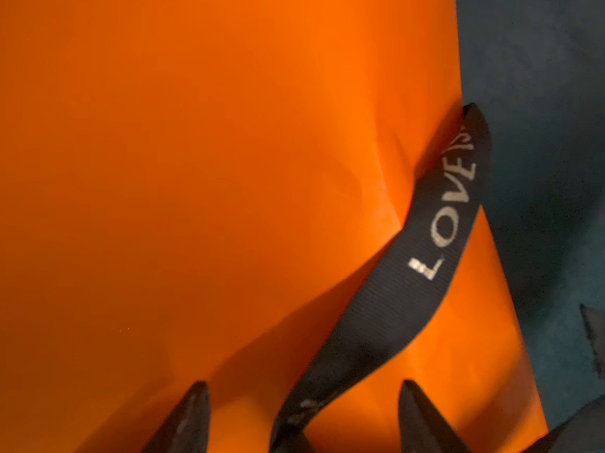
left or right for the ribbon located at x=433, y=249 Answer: right
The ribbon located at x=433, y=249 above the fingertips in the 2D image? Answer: yes
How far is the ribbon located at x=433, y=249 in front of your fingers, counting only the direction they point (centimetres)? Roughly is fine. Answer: 3 cm
